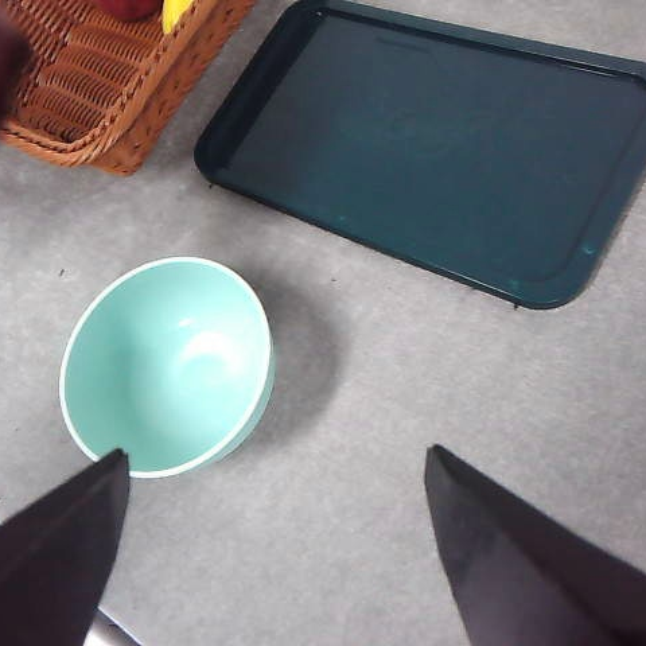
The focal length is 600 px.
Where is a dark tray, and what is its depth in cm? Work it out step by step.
Position in the image: (440, 150)
Opposite edges: (255, 55), (631, 202)
Size in pixels = sqrt((631 - 255)^2 + (202 - 55)^2) = 404 px
Real size: about 26.9 cm
Distance = focal length * real size / size in pixels = 600 * 26.9 / 404 = 40.0 cm
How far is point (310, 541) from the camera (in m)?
0.314
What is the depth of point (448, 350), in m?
0.329
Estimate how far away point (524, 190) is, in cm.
34.6
